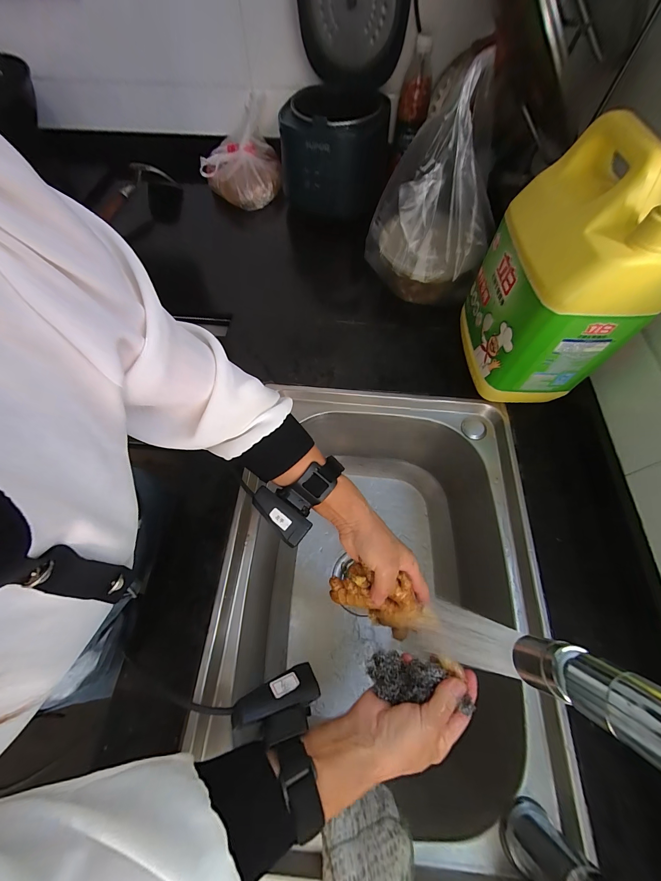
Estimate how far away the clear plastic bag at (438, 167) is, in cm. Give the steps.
Edge pixels: (494, 49), (391, 290)
Physical size: about 39.7 cm
Size in the image = sqrt((494 - 391)^2 + (290 - 49)^2) = 262 px
Focal length: about 320 px
Distance = focal length * physical size / size in the image = 320 * 39.7 / 262 = 48.5 cm
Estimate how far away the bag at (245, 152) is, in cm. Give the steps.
Edge pixels: (252, 94), (252, 211)
Physical size: about 24.9 cm
Size in the image = 211 - 94 = 117 px
Distance = focal length * physical size / size in the image = 320 * 24.9 / 117 = 68.1 cm
